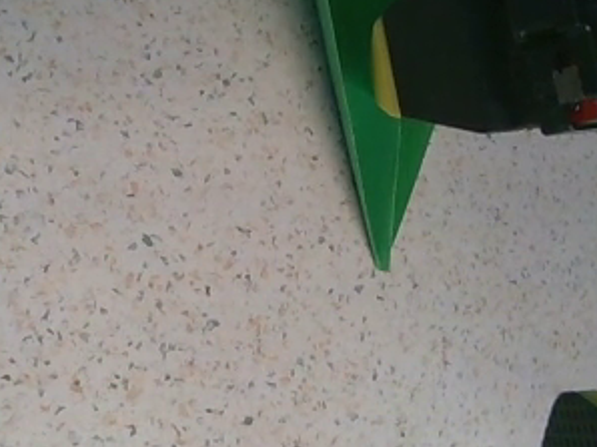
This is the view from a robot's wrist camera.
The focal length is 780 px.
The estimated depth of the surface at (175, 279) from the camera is 10.5 inches.
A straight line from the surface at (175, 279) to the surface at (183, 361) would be 1.1 inches long.
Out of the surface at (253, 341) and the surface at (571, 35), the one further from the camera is the surface at (253, 341).
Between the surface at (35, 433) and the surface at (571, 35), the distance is 7.5 inches.
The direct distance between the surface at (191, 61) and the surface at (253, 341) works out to 4.1 inches.
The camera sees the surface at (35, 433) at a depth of 9.1 inches.
